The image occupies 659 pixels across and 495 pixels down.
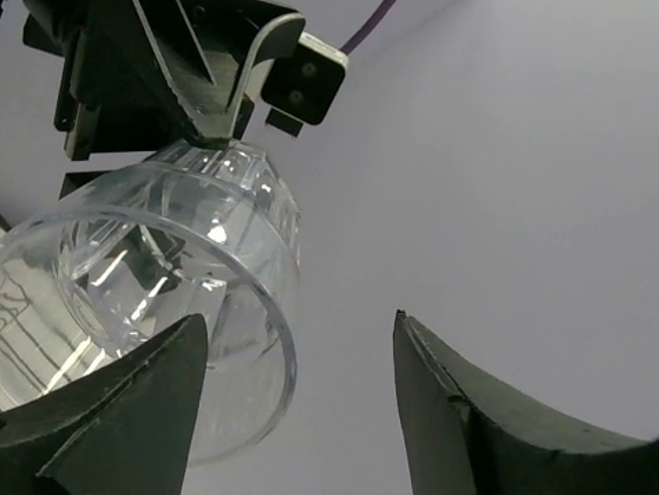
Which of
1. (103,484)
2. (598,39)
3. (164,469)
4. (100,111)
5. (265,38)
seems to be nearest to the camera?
(103,484)

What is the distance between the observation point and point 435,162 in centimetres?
80.6

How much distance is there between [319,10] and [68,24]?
61.6 centimetres

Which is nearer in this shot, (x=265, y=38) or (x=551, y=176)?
(x=265, y=38)

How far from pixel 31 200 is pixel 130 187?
31.90 inches

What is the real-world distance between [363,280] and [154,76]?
24.00 inches

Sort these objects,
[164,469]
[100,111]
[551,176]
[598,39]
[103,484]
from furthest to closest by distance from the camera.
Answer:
[598,39], [551,176], [100,111], [164,469], [103,484]

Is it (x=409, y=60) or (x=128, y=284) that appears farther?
(x=409, y=60)

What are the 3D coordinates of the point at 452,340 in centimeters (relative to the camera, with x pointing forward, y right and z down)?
(69.7, 15.7, 11.9)

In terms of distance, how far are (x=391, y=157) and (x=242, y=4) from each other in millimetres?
614

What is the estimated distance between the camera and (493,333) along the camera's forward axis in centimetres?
68.4

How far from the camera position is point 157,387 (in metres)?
0.104

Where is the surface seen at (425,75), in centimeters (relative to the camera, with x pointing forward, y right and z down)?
(87.3, 15.3, -27.3)

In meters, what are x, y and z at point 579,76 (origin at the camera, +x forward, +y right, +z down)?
(0.771, 0.350, -0.239)

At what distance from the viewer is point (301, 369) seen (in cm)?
75.9

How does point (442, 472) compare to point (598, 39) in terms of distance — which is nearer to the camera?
point (442, 472)

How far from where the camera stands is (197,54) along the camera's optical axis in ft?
0.674

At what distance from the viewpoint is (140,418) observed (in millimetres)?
95

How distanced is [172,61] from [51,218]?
8.1cm

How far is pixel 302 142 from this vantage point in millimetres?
907

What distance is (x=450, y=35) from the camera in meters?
0.885

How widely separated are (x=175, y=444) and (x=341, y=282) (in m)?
0.675

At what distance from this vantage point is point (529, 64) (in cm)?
80.9
